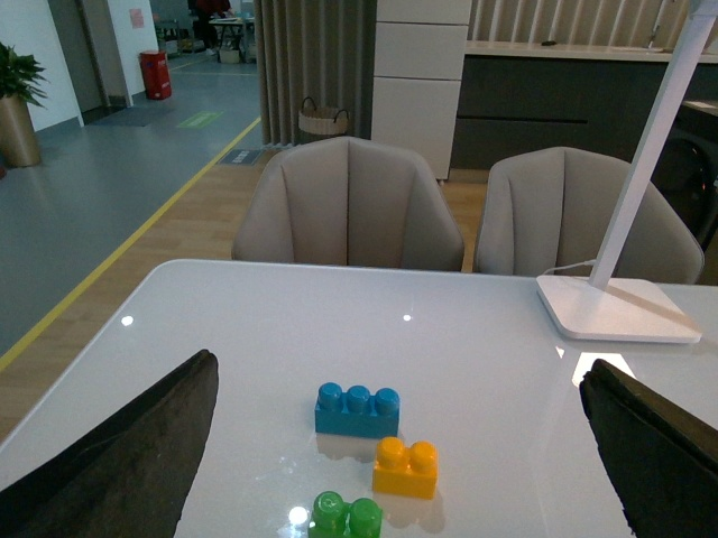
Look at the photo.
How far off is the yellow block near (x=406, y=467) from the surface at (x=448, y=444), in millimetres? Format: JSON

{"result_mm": 96}

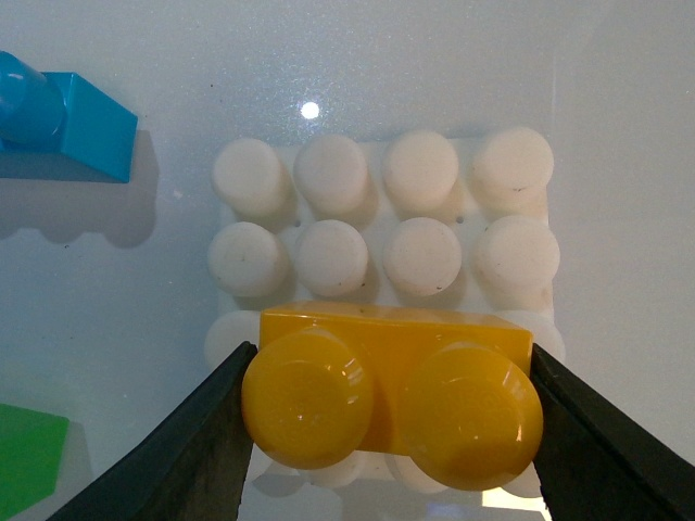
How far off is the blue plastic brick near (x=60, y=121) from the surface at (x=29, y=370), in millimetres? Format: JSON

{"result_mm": 111}

